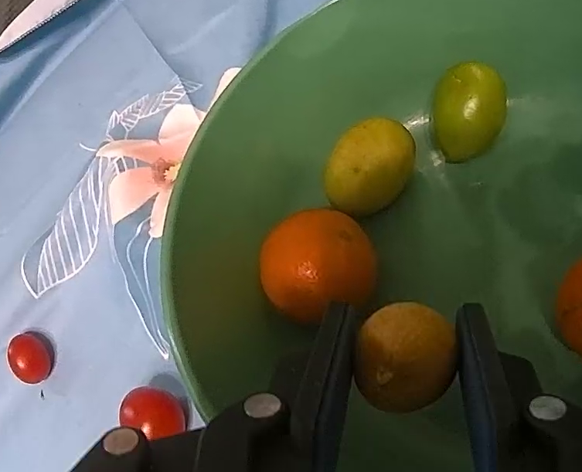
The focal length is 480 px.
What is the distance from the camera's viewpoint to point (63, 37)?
0.430 m

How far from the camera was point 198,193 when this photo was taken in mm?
163

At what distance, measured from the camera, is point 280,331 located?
178 millimetres

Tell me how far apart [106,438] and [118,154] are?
7.99 inches

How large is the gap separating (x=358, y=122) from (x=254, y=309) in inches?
3.61

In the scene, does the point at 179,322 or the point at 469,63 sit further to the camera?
the point at 469,63

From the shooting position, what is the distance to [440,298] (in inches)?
7.14

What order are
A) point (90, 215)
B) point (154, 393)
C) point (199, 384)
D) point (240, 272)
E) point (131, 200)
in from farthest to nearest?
1. point (90, 215)
2. point (131, 200)
3. point (154, 393)
4. point (240, 272)
5. point (199, 384)

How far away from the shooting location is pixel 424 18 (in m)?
0.178

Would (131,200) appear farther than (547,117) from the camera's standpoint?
Yes

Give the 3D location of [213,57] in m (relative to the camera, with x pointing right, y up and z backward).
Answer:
(-0.056, 0.116, -0.298)

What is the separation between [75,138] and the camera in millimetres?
336

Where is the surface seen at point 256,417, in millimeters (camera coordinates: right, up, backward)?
(-7, -31, -79)

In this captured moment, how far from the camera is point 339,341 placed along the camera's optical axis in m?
0.103

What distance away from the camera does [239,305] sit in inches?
6.53

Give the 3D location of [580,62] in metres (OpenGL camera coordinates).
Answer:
(0.119, 0.073, -0.162)

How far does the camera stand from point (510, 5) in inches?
6.38

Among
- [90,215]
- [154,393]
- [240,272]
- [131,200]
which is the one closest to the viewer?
[240,272]

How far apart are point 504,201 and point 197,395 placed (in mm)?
145

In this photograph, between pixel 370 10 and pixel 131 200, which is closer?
pixel 370 10

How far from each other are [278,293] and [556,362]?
106 millimetres

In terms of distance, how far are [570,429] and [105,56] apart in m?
0.417

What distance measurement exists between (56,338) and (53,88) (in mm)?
255
